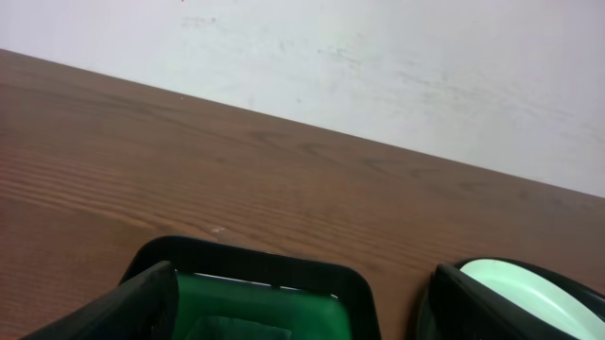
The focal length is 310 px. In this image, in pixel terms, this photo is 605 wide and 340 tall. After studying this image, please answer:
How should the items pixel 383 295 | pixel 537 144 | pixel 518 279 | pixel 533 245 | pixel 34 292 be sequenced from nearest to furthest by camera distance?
pixel 34 292 → pixel 383 295 → pixel 518 279 → pixel 533 245 → pixel 537 144

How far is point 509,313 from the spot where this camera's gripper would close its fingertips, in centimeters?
5.4

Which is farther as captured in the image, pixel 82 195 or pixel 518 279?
pixel 518 279

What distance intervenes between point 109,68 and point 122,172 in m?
0.315

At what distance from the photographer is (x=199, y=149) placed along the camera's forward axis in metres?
0.443

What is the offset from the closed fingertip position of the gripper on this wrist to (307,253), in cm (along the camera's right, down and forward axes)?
(0.4, 5.5, 23.5)

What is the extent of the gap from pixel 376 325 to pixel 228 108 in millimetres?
471

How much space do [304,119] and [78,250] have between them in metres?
0.436

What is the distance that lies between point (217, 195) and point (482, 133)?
0.545 metres

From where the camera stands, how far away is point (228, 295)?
0.860ft

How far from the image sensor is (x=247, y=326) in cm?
24.4

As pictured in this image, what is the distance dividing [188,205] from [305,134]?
0.288 m

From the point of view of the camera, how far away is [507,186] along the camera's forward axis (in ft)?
2.047

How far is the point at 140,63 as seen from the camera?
0.557 m

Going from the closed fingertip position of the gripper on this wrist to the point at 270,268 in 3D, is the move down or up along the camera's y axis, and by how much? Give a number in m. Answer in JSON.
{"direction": "down", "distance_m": 0.053}

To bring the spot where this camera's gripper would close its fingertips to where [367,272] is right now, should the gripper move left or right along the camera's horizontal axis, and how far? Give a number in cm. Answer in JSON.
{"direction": "right", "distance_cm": 6.8}

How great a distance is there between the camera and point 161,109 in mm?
514

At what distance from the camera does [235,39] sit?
53.4 cm

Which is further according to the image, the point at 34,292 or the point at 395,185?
the point at 395,185

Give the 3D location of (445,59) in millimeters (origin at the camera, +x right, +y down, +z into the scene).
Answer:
(254, -200, 551)

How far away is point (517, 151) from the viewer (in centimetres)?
64.9

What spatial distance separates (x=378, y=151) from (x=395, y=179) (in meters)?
0.095

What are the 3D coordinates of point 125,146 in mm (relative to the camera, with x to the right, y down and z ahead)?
(-236, -31, 400)

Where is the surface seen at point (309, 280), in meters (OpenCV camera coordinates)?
(0.004, 0.098, 0.276)

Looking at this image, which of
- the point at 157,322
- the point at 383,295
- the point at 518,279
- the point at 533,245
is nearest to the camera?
the point at 157,322

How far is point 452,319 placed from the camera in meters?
0.083

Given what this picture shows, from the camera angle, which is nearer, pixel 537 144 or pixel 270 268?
pixel 270 268
